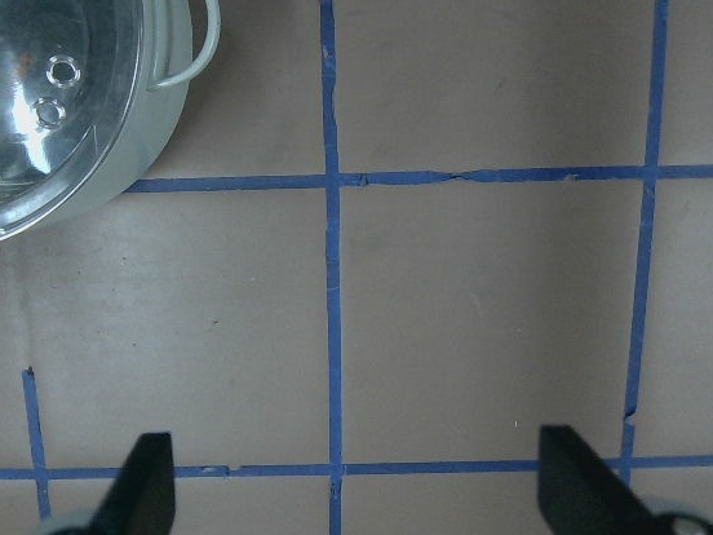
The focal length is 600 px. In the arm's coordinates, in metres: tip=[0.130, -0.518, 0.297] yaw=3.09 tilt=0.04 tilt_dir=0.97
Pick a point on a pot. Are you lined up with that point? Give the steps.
Pot: pixel (169, 109)
Where the gripper would land: (333, 250)
Error right in the image ≈ -0.102 m
Error up in the image ≈ 0.105 m
Image right, in the arm's axes = (cos(yaw), sin(yaw)) = (cos(3.09), sin(3.09)) = (-0.999, 0.052)
Image up, in the arm's axes = (-sin(yaw), cos(yaw)) = (-0.052, -0.999)
Move = error right * image right + error up * image up = -0.102 * (-0.999, 0.052) + 0.105 * (-0.052, -0.999) = (0.096, -0.110) m
New position = tip + move = (0.130, -0.518) + (0.096, -0.110) = (0.226, -0.628) m
Length of the move = sqrt(0.096^2 + (-0.110)^2) = 0.146 m
Lined up (within 0.02 m)? 0.146 >= 0.02, so no
